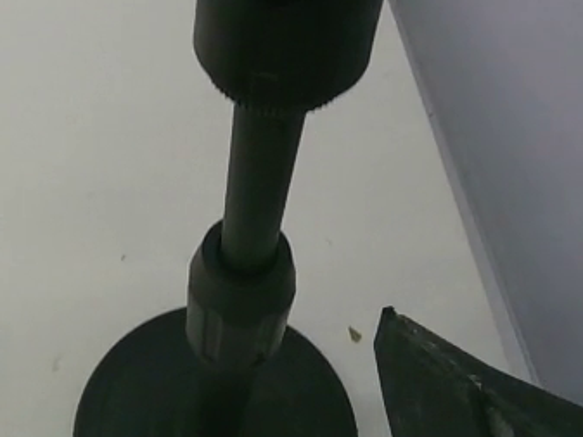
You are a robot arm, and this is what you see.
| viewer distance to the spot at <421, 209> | 34 centimeters |
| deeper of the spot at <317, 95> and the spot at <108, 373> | The spot at <108, 373> |
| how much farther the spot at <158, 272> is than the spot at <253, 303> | 15 centimeters |
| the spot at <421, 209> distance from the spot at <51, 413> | 20 centimeters |
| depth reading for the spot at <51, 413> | 26 centimeters |
